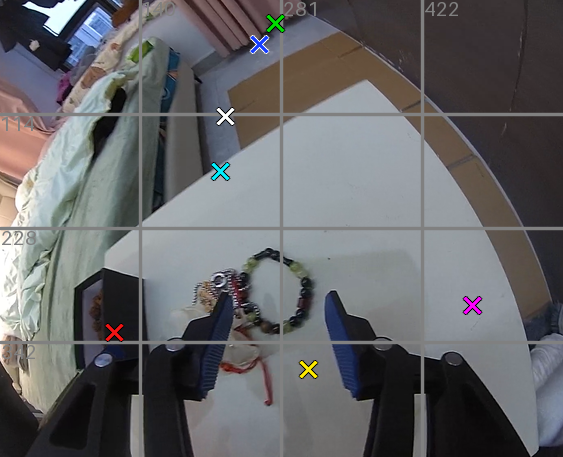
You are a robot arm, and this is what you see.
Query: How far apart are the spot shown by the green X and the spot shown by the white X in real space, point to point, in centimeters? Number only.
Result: 91.2
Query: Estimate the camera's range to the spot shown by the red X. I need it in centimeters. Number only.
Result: 19.9
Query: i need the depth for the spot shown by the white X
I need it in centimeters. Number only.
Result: 108.1
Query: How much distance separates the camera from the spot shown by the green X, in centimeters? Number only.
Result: 127.6
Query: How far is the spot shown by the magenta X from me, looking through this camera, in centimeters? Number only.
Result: 11.8
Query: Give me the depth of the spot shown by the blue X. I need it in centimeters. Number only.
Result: 123.5
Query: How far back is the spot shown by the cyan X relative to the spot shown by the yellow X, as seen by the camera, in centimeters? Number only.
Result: 10.9
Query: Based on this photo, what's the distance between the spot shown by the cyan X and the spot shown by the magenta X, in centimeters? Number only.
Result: 26.2
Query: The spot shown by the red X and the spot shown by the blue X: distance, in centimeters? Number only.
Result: 161.8
